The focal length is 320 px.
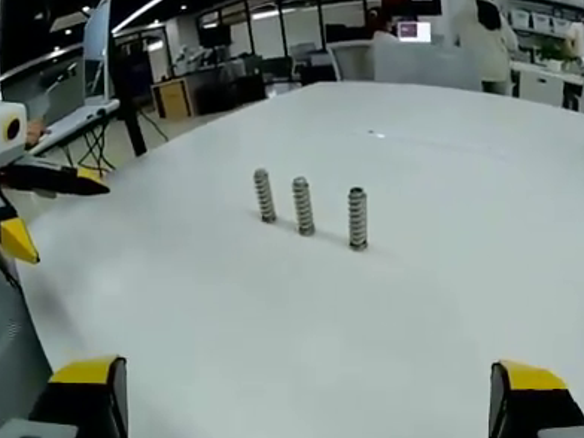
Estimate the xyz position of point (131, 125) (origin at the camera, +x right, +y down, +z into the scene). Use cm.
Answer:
(-42.6, -24.8, 73.6)

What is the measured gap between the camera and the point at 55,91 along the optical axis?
410.5cm

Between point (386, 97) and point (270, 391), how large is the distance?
2.831ft

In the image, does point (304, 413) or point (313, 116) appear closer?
point (304, 413)

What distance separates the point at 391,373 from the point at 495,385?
102 millimetres

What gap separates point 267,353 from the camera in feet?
0.664

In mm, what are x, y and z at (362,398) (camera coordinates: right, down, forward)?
(41, 107, 163)

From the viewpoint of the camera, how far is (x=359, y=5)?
14.605 ft

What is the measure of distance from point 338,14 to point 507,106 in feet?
16.868

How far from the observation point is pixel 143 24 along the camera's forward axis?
190.10 inches

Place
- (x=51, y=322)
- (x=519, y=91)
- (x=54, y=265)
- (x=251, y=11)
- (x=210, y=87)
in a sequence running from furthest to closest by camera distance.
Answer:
(x=251, y=11) → (x=210, y=87) → (x=519, y=91) → (x=54, y=265) → (x=51, y=322)

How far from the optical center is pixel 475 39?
1.884m

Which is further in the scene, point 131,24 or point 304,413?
point 131,24

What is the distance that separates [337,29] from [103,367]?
5658mm

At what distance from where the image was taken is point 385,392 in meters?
0.163

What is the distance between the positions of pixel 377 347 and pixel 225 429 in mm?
112

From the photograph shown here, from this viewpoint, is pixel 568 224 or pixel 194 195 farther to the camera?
pixel 194 195

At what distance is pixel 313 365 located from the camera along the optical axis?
18.9cm

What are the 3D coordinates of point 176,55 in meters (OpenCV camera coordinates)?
(-2.268, -3.185, 5.283)

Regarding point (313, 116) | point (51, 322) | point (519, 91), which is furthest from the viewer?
point (519, 91)

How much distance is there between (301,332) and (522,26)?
6177 mm

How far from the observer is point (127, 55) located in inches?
180.31

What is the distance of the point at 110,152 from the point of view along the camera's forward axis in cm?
325.8
